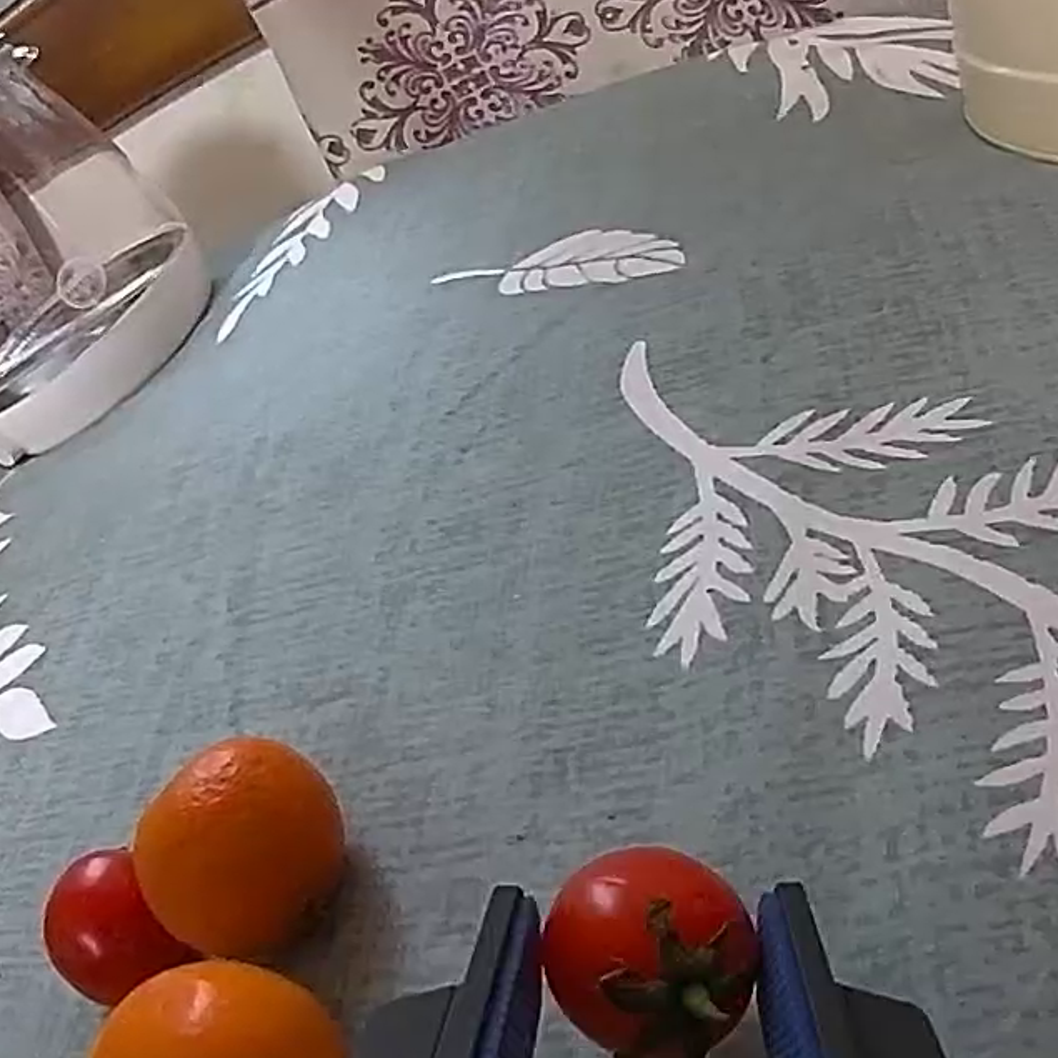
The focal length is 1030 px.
Q: Locate a tomato and estimate the distance from the camera (millimeters). Don't guess: give 'can't see it' if it isn't shown.
A: (x=647, y=975), 112 millimetres
